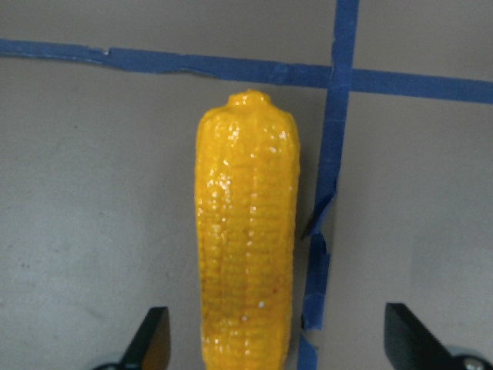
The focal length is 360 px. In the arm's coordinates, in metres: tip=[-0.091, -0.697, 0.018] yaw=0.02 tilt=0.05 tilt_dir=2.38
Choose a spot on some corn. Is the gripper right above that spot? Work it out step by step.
Corn: at (247, 166)
Going straight down, the gripper lands at: (275, 316)
Error right in the picture ≈ -0.010 m
Error up in the picture ≈ 0.068 m
Picture right, in the arm's axes = (cos(yaw), sin(yaw)) = (cos(0.02), sin(0.02)) = (1.000, 0.020)
Picture up, in the arm's axes = (-sin(yaw), cos(yaw)) = (-0.020, 1.000)
Move = error right · picture right + error up · picture up = -0.010 · (1.000, 0.020) + 0.068 · (-0.020, 1.000) = (-0.011, 0.068) m
Goal = tip + move = (-0.091, -0.697) + (-0.011, 0.068) = (-0.102, -0.629) m
Distance to move = √((-0.011)² + 0.068²) = 0.069 m
Lined up (within 0.02 m)? 0.069 ≥ 0.02, so no
